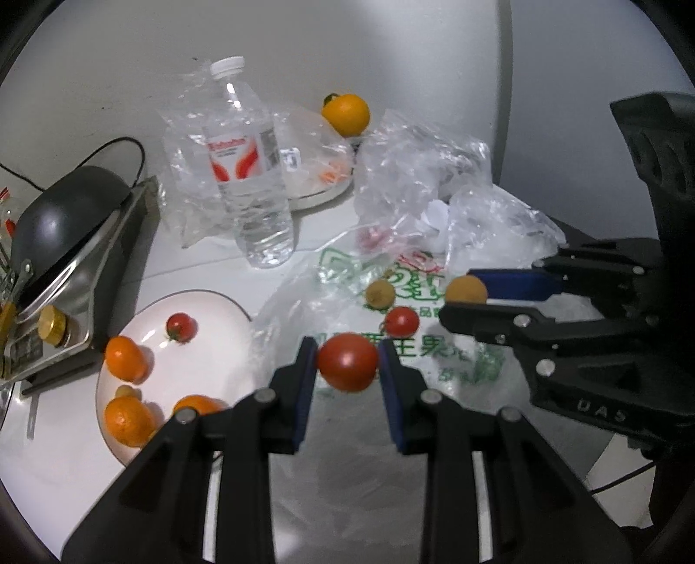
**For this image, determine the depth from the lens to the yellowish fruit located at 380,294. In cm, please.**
22.8 centimeters.

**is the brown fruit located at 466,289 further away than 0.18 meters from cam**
Nope.

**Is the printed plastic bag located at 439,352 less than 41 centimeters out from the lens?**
Yep.

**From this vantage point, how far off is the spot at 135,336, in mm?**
202 millimeters.

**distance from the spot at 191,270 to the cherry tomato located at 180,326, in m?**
0.127 meters.

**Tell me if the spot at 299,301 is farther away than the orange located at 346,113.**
Nope.

